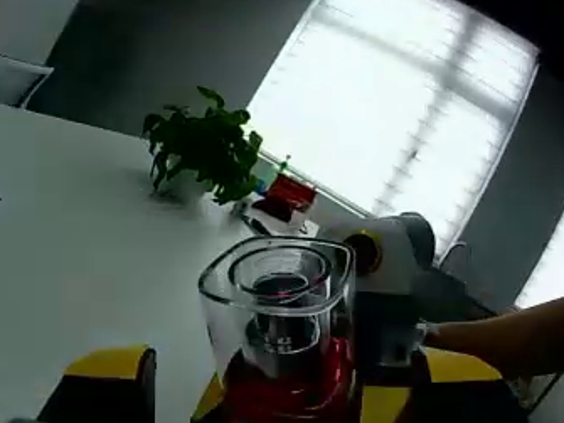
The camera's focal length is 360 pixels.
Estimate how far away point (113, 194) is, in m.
0.800
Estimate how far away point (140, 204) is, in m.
0.847
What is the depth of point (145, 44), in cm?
280.1
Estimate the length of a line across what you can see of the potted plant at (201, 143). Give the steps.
Physical size ≈ 35.8 cm
Endpoints: (145, 136), (257, 150)
Size in pixels = √((257 − 145)² + (150 − 136)²) = 113 px
